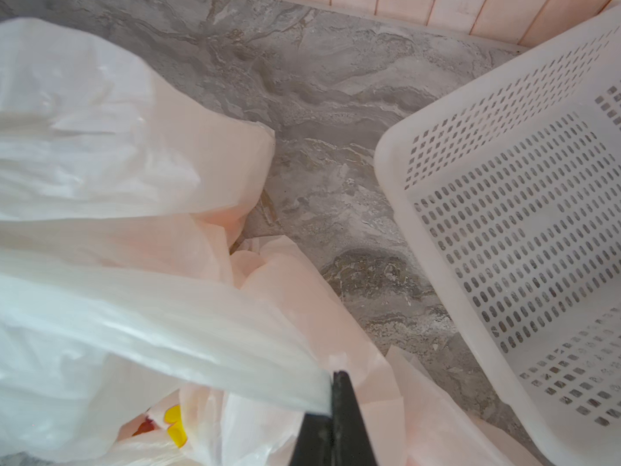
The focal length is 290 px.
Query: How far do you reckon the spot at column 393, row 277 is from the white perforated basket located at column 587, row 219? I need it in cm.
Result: around 23.3cm
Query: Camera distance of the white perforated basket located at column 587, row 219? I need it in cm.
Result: around 30.4cm
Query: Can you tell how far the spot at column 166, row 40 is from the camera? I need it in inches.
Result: around 16.4in
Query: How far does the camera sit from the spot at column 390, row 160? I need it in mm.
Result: around 235mm
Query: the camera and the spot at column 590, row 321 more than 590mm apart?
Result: no
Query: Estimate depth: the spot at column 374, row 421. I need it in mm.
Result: around 194mm
